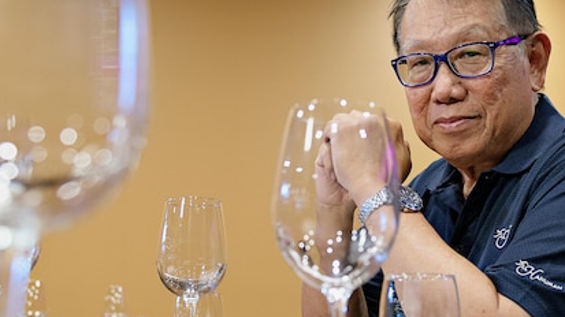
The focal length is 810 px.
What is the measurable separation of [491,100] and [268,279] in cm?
256

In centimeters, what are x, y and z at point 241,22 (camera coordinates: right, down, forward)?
(-21, -69, 407)

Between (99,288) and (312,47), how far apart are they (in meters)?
1.62

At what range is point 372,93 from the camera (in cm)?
422

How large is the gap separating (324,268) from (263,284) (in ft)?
10.8

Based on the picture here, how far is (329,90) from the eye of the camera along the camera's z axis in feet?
13.4

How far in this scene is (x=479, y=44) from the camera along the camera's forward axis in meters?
1.49

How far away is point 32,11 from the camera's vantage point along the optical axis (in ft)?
1.26

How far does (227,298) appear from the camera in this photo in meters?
3.85

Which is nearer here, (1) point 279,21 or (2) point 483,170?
(2) point 483,170

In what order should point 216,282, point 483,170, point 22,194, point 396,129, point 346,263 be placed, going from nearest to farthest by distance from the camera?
1. point 22,194
2. point 346,263
3. point 216,282
4. point 396,129
5. point 483,170

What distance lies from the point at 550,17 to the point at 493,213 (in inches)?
142

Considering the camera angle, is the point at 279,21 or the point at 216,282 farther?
the point at 279,21

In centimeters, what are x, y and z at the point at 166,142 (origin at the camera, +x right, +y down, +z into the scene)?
(-55, -7, 384)

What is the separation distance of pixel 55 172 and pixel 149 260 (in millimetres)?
3407

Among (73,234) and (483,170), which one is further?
(73,234)

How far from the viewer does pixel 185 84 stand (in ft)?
12.9

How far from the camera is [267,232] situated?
3.97 meters

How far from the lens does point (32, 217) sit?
382mm

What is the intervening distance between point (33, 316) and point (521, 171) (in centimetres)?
192

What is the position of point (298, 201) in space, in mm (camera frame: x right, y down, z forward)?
(14, 35, 664)

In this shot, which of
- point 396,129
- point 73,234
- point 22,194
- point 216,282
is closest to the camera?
point 22,194

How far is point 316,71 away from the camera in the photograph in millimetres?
4166
